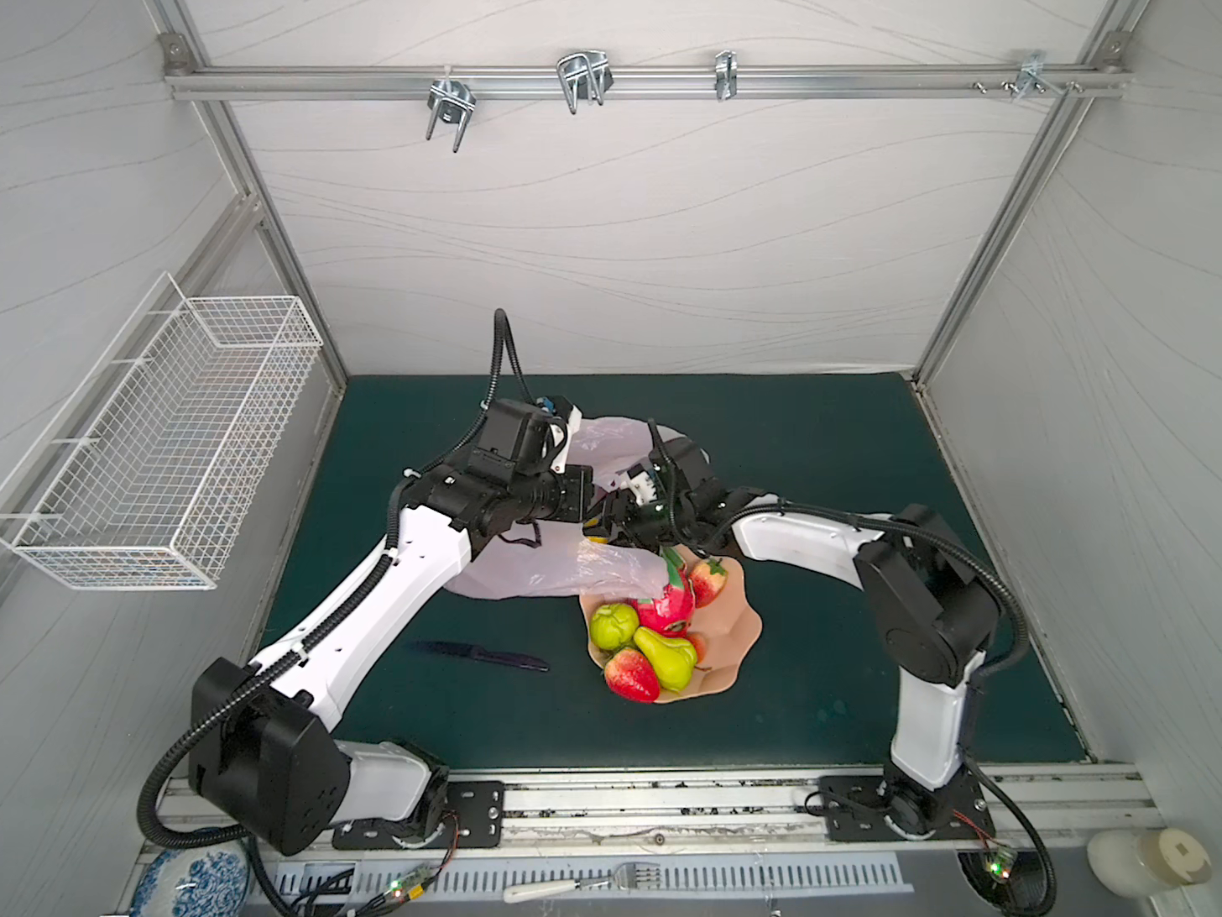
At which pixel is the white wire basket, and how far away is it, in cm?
(151, 474), 69.9 cm
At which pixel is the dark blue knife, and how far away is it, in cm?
(526, 662), 87.2 cm
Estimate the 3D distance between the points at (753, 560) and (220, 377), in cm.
70.8
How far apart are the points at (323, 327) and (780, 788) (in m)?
1.07
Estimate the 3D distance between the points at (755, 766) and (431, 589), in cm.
52.6
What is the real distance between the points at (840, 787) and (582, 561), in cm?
43.8
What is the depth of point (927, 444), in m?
1.15
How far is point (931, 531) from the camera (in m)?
0.54
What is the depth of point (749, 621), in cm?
86.9
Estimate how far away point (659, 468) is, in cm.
75.2
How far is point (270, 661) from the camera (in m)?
0.43
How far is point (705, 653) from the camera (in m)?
0.86
